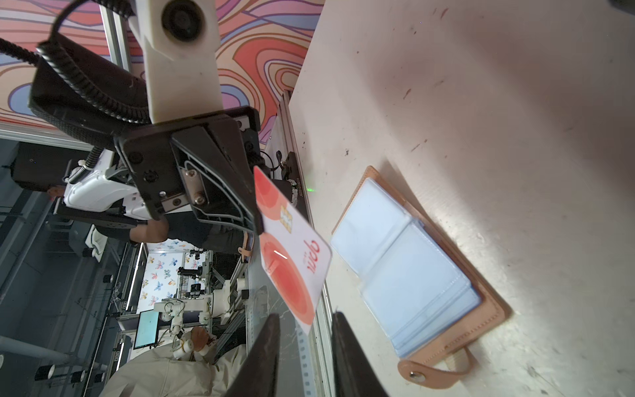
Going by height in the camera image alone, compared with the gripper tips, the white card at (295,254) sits higher.
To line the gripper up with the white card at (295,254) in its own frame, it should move 3 millimetres to the left and 21 millimetres up.
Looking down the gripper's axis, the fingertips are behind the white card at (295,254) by 17 millimetres.
